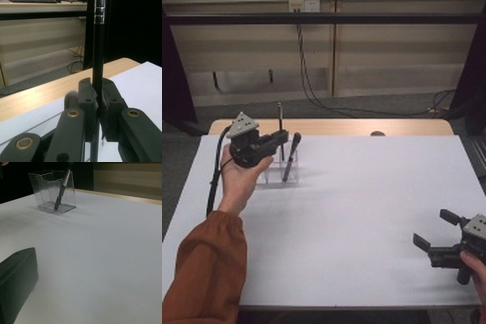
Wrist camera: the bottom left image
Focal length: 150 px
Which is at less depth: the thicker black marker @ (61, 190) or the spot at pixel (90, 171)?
Of the thicker black marker @ (61, 190) and the spot at pixel (90, 171), the shallower in depth is the thicker black marker @ (61, 190).
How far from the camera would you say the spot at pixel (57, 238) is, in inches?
The estimated depth of the spot at pixel (57, 238) from the camera is 12.2 inches.
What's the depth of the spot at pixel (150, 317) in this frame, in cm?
The range from the camera to the spot at pixel (150, 317) is 14.7 centimeters.
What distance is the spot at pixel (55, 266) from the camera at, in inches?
The spot at pixel (55, 266) lies at roughly 9.4 inches from the camera.
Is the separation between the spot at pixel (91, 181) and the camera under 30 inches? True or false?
False.
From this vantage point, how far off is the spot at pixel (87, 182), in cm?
The spot at pixel (87, 182) appears at a camera distance of 135.2 centimeters.
